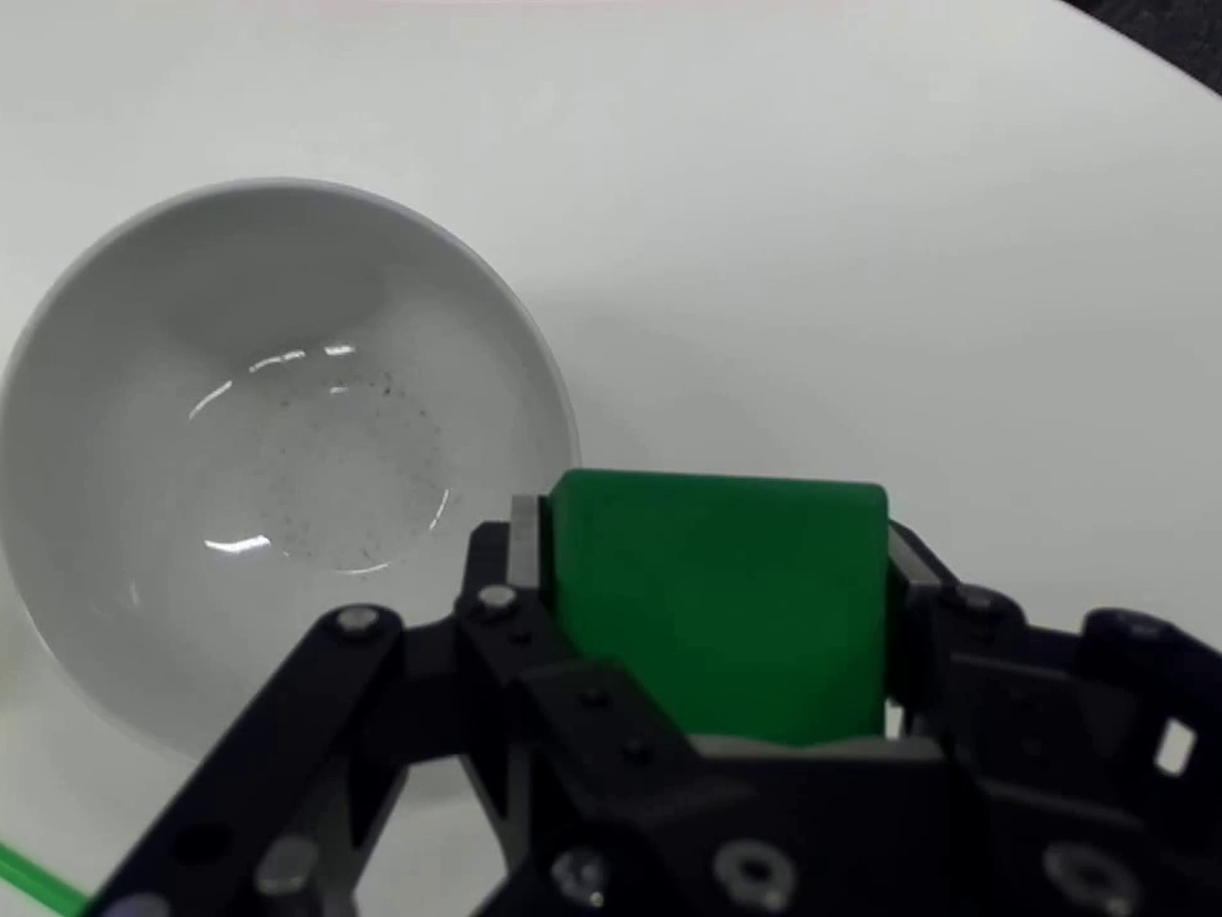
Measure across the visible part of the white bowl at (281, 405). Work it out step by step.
Real size ≈ 14.6 cm
Opposite edges: (11, 576), (507, 289)
Apparent size = √((507 − 11)² + (576 − 289)²) = 573 px
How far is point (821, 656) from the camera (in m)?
0.139
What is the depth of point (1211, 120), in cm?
30.6
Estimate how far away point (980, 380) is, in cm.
30.8
